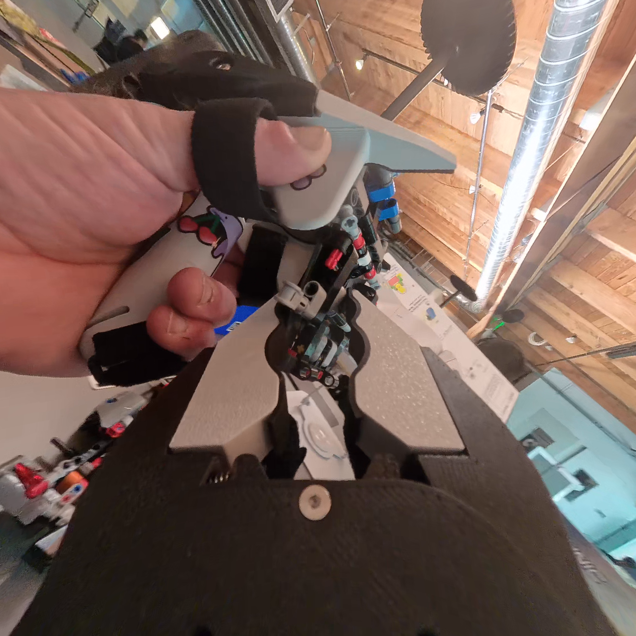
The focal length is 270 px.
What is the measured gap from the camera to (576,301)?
4.383 metres

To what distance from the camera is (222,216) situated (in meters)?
0.126

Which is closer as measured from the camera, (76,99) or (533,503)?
(533,503)

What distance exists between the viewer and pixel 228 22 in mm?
4947

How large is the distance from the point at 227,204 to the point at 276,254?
0.060 metres

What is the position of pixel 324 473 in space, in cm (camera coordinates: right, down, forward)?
(1.2, 27.3, 46.8)

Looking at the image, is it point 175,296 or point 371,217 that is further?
point 371,217

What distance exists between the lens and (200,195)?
126 millimetres

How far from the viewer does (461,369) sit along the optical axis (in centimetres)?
56.3

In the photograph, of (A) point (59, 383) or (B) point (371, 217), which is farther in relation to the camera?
(A) point (59, 383)

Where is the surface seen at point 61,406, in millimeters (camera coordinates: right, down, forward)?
(-232, 80, 241)

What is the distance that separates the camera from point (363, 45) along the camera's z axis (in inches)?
153.70

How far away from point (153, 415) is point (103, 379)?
0.045m

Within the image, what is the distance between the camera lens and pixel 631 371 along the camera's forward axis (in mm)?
4227

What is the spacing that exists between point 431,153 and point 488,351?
1206mm

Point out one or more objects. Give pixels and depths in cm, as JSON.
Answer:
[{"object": "white card", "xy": [316, 430], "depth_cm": 54.0}]

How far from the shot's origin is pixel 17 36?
0.337 meters

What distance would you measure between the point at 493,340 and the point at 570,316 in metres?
5.076
